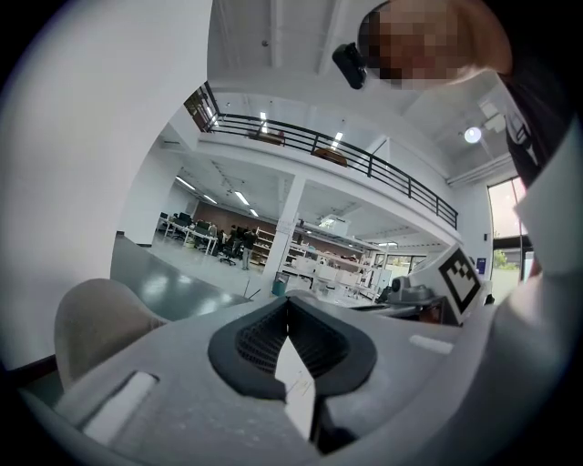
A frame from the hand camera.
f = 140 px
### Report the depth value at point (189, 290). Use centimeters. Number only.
165.7

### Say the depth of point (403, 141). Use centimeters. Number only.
302.9

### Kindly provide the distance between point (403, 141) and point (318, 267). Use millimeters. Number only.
4526

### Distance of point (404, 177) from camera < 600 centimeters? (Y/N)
Y

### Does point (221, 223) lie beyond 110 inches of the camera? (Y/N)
Y

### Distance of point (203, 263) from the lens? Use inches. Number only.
154.7

